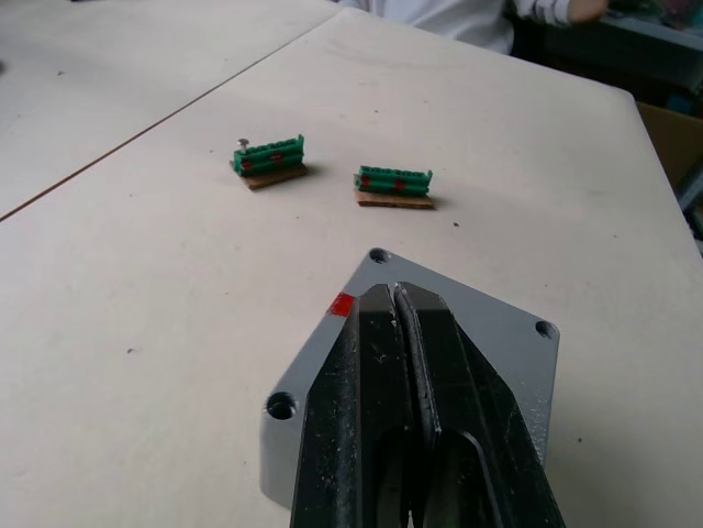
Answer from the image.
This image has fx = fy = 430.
| the flat grey square lid at <483, 329> camera range (cm) | 13.9 |
| distance from camera to the surface at <317, 433> (cm) | 5.9 |
| lens-to-surface at <64, 513> distance (cm) | 13.4 |
| the surface at <105, 459> z-depth (cm) | 14.7 |
| the surface at <263, 50> vs the surface at <250, 309> nearer camera | surface at <250, 309> |
| closer one (the surface at <74, 406>, the surface at <237, 34>) | surface at <74, 406> |
